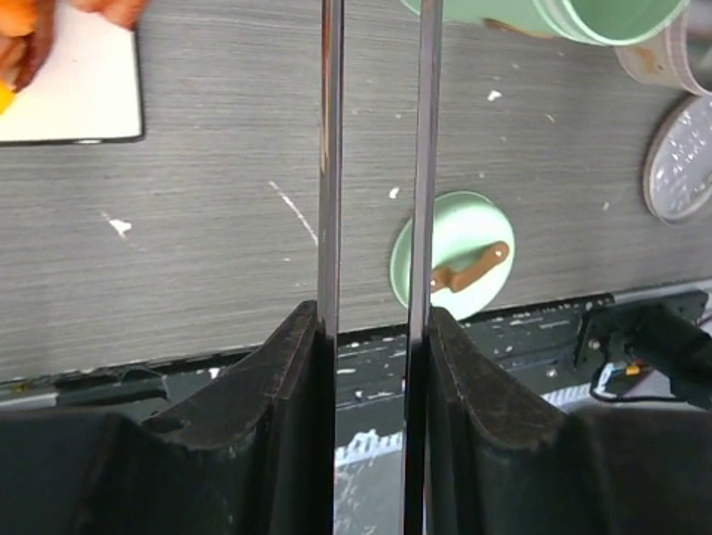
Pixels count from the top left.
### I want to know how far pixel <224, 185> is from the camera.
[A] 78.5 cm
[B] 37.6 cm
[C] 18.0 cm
B

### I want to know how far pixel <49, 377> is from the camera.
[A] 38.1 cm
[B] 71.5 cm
A

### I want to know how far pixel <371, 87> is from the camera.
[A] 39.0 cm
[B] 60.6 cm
A

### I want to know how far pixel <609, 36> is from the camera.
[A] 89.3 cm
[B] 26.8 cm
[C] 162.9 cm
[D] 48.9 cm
B

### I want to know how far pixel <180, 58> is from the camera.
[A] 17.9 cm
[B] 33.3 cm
B

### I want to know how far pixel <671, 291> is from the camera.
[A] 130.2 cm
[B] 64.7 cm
B

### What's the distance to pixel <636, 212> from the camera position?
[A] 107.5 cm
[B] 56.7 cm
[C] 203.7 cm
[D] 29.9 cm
B

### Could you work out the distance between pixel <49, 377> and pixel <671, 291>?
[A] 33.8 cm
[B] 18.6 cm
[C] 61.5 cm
C

